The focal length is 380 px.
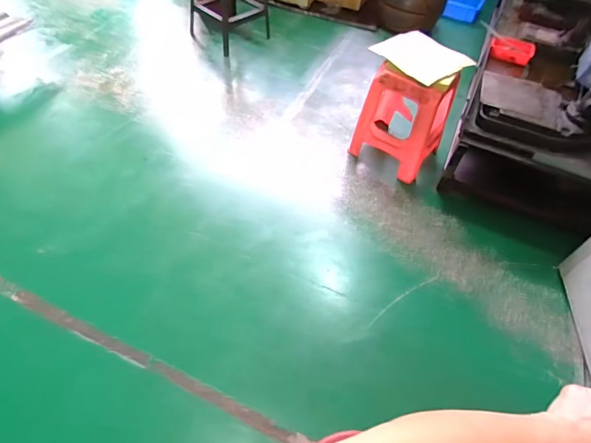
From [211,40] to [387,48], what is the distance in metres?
1.504

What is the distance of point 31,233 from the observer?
175.7 centimetres

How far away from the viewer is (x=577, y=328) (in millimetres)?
1453

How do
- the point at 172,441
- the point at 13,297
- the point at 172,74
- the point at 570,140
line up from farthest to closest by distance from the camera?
the point at 172,74 > the point at 570,140 > the point at 13,297 > the point at 172,441

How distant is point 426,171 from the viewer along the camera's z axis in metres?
2.015

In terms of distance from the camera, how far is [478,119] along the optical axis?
1.697 meters

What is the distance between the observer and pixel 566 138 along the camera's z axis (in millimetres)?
1570

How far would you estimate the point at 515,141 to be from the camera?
1.573 m

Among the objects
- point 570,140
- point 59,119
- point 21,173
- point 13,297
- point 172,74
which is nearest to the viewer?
point 13,297

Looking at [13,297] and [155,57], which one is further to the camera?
[155,57]

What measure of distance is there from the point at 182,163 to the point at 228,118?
0.449 meters

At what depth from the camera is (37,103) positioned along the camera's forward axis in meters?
2.210

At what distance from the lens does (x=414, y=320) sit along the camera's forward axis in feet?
4.859

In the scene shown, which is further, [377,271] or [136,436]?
[377,271]

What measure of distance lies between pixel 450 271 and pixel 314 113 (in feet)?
3.789

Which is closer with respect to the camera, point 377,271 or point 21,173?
point 377,271

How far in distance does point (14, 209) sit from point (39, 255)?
1.201ft

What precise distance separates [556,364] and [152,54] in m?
2.715

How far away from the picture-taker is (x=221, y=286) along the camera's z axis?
1.335 metres

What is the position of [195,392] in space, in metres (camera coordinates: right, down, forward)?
(-0.326, 0.554, 1.223)

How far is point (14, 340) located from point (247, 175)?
1.113 meters

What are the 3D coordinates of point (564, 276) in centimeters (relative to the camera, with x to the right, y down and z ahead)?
(113.2, 23.1, 158.6)

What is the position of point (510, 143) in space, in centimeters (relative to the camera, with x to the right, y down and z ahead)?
(90.0, -32.5, 157.8)
